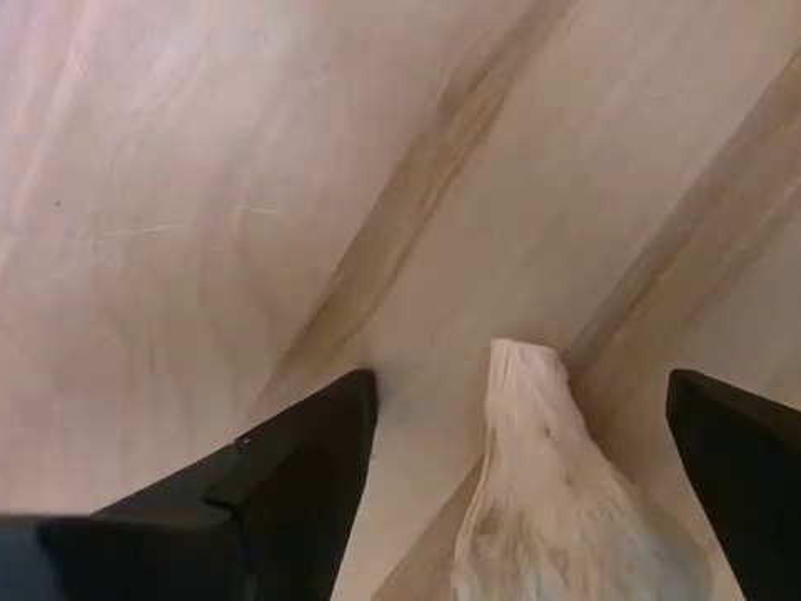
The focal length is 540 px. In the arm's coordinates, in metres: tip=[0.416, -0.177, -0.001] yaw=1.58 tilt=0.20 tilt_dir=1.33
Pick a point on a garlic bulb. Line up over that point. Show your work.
Garlic bulb: pixel (558, 541)
Spot straight below the gripper: (518, 400)
Error right in the image ≈ -0.002 m
Error up in the image ≈ -0.006 m
Image right, in the arm's axes = (cos(yaw), sin(yaw)) = (cos(1.58), sin(1.58)) = (-0.009, 1.000)
Image up, in the arm's axes = (-sin(yaw), cos(yaw)) = (-1.000, -0.009)
Move = error right · image right + error up · image up = -0.002 · (-0.009, 1.000) + (-0.006) · (-1.000, -0.009) = (0.006, -0.002) m
New position = tip + move = (0.416, -0.177) + (0.006, -0.002) = (0.422, -0.179) m
Length of the move = √(0.006² + (-0.002)²) = 0.006 m
Lined up to begin with (within 0.02 m)? 0.006 < 0.02, so yes
